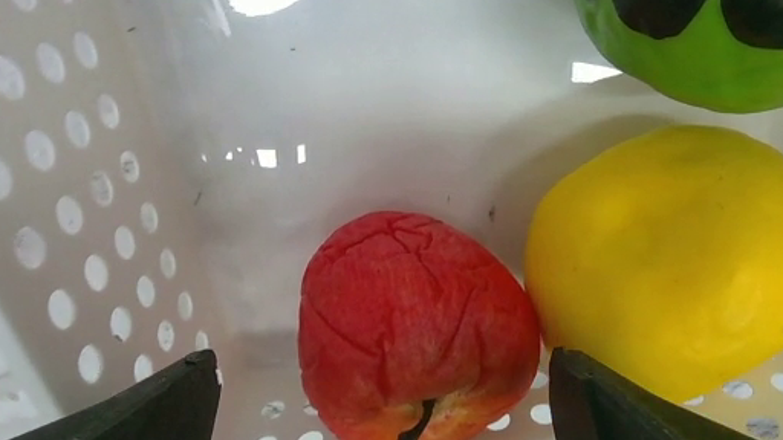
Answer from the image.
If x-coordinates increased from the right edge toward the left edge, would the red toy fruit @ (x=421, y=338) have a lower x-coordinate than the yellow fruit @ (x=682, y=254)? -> No
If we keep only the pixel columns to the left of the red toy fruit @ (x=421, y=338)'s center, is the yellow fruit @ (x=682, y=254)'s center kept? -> No
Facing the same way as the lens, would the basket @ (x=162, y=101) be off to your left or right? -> Left
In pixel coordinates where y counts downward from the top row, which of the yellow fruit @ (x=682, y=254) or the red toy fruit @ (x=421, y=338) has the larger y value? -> The red toy fruit
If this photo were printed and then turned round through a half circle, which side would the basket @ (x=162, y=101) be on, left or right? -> Right
